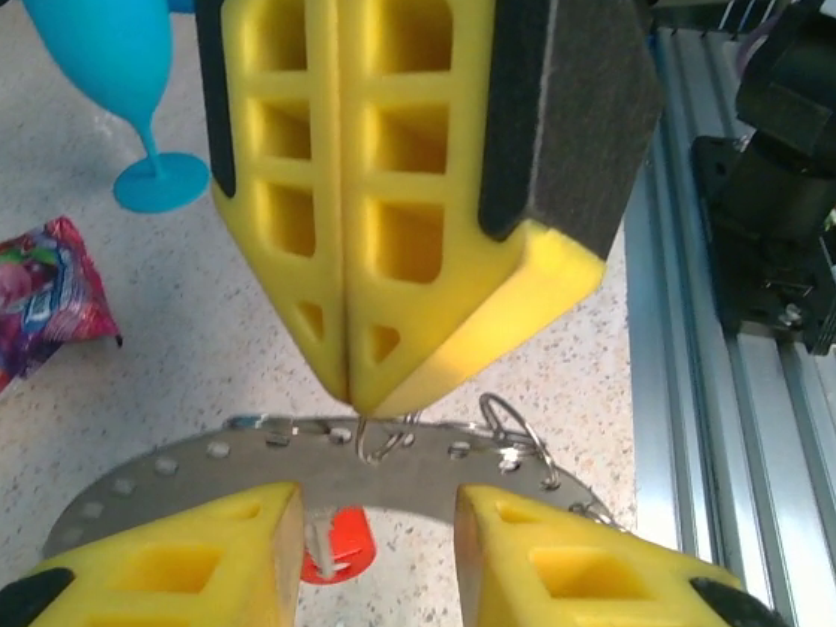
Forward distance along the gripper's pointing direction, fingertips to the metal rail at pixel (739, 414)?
Around 0.189 m forward.
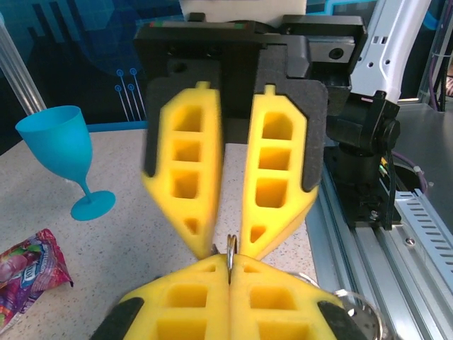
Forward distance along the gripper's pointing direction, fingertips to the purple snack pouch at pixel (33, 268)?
Around 0.159 m forward.
